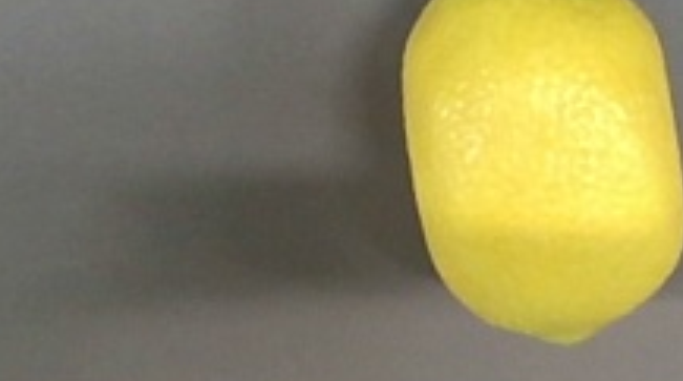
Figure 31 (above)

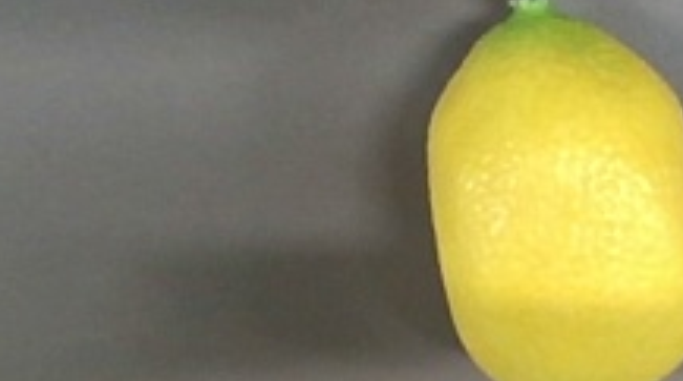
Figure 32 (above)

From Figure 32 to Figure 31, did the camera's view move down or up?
Down.
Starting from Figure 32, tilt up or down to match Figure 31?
Down.
